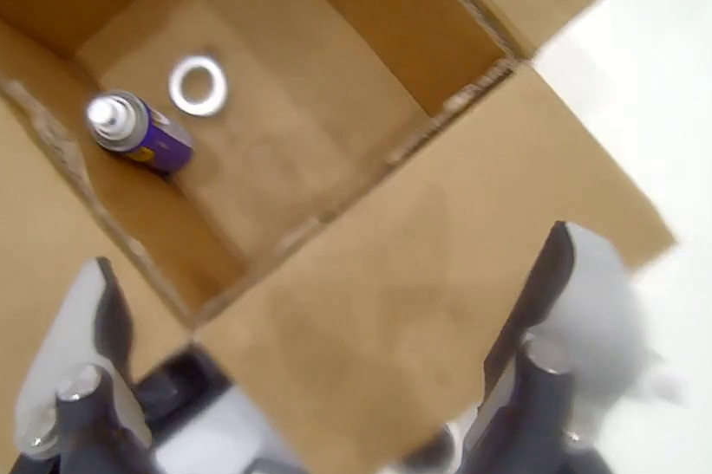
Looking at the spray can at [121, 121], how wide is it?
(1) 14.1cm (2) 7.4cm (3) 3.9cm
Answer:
(3)
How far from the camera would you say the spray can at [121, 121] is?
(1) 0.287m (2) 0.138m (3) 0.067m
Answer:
(1)
